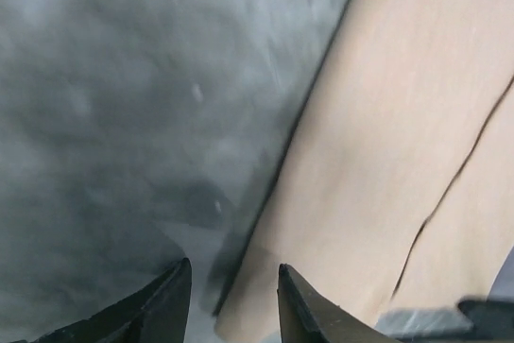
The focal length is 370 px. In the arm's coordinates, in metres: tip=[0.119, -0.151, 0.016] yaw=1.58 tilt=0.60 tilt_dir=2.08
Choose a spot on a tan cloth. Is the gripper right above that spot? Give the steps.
Tan cloth: pixel (418, 70)
Going straight down, the gripper lands at: (220, 255)
Error right in the picture ≈ 0.092 m
Error up in the picture ≈ 0.065 m
Picture right, in the arm's axes = (cos(yaw), sin(yaw)) = (cos(1.58), sin(1.58)) = (-0.009, 1.000)
Picture up, in the arm's axes = (-sin(yaw), cos(yaw)) = (-1.000, -0.009)
Move = error right * picture right + error up * picture up = 0.092 * (-0.009, 1.000) + 0.065 * (-1.000, -0.009) = (-0.066, 0.091) m
New position = tip + move = (0.119, -0.151) + (-0.066, 0.091) = (0.053, -0.060) m
Distance to move = sqrt((-0.066)^2 + 0.091^2) = 0.112 m
Lined up (within 0.02 m)? 0.112 >= 0.02, so no
